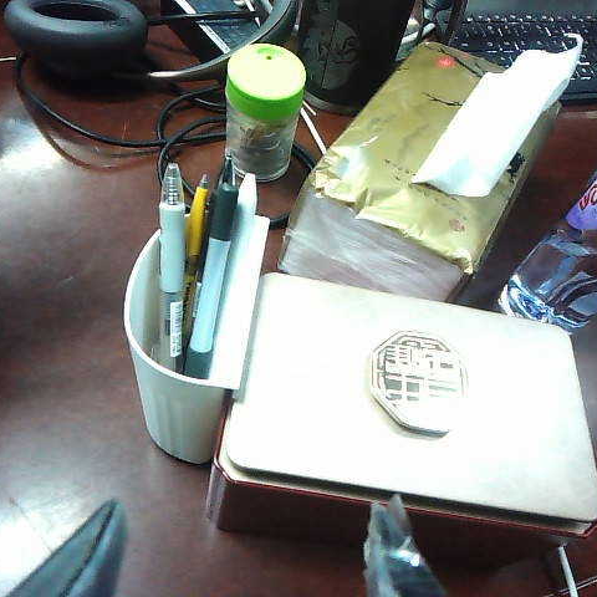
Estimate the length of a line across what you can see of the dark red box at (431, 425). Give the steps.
Actual span ~ 15.2 cm
Edges: (230, 399), (590, 446)
Span in pixels = sqrt((590 - 230)**2 + (446 - 399)**2) = 363 px
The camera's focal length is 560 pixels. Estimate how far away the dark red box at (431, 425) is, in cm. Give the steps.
Depth = focal length * actual span / span in pixels = 560 * 15.2 / 363 = 23.4 cm
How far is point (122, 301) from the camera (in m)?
0.344
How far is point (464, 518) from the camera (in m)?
0.224
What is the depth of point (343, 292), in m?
0.262
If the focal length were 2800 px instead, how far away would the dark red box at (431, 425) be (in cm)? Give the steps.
Depth = focal length * actual span / span in pixels = 2800 * 15.2 / 363 = 117.2 cm
